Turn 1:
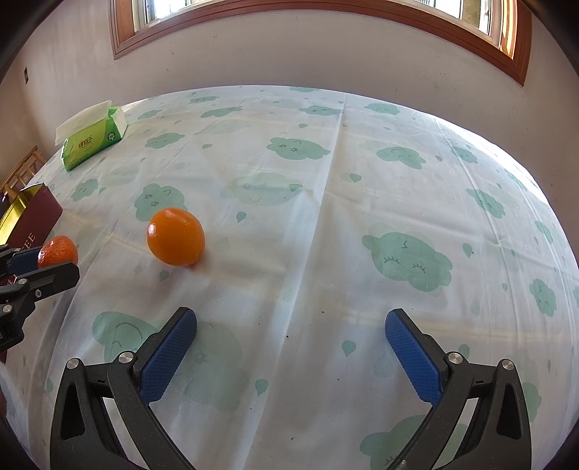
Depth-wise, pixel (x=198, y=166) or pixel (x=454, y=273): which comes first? Pixel (x=454, y=273)
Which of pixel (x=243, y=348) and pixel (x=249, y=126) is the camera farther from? Pixel (x=249, y=126)
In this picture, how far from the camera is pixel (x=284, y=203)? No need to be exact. Approx. 16 centimeters
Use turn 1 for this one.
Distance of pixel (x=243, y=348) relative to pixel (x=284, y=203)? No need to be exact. Approx. 11 centimeters
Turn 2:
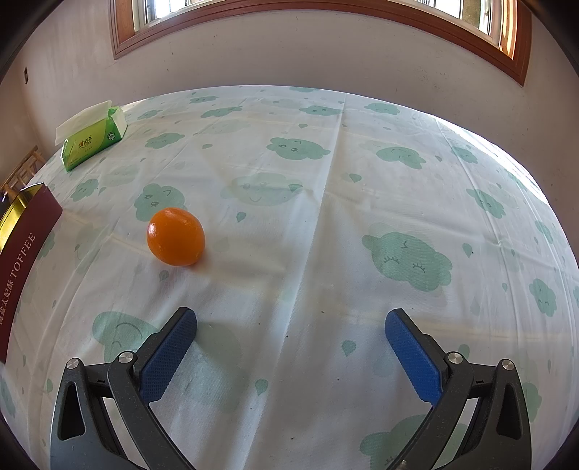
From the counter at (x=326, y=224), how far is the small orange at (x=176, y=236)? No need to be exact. Approx. 10 centimeters
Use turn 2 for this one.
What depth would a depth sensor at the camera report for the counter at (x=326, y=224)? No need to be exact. Approx. 15 centimeters
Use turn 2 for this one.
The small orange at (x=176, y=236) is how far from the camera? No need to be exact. Approx. 11 centimeters
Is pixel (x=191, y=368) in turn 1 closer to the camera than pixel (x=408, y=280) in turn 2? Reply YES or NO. YES
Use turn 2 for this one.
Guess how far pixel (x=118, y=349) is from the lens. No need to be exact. Approx. 9 centimeters
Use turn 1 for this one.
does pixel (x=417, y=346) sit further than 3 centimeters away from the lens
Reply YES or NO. YES
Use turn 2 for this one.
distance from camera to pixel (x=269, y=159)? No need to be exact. Approx. 20 centimeters
